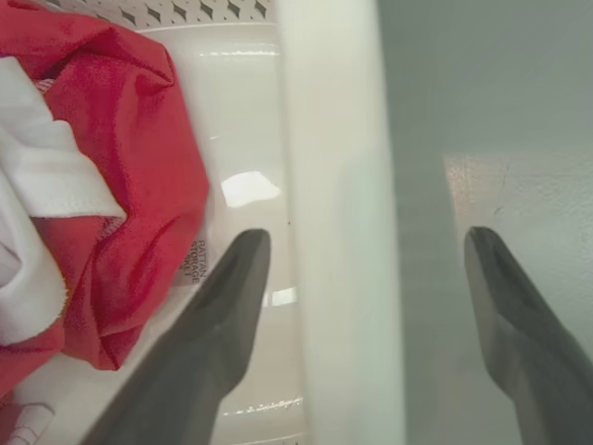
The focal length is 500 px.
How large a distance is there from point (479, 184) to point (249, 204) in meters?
0.093

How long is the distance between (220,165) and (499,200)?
0.113 metres

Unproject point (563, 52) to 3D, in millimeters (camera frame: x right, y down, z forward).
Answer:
(101, -66, 177)

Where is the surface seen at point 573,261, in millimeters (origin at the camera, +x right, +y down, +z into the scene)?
(103, 15, 172)

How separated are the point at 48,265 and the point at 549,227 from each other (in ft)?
0.575

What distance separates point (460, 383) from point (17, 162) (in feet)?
0.567

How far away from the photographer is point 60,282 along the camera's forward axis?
18.2 cm

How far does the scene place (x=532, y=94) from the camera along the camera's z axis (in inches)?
7.12

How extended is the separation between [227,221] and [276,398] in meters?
0.074

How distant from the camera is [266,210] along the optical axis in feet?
0.690

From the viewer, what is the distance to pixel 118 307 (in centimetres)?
20.6

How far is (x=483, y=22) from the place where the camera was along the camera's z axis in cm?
18.9

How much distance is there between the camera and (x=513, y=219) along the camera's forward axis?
0.181m

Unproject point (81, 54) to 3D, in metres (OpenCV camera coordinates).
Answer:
(-0.081, -0.064, 0.207)

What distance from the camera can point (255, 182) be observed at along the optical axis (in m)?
0.211

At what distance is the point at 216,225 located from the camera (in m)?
0.213

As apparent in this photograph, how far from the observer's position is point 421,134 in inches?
7.60

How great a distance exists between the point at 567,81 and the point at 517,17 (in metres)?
0.032
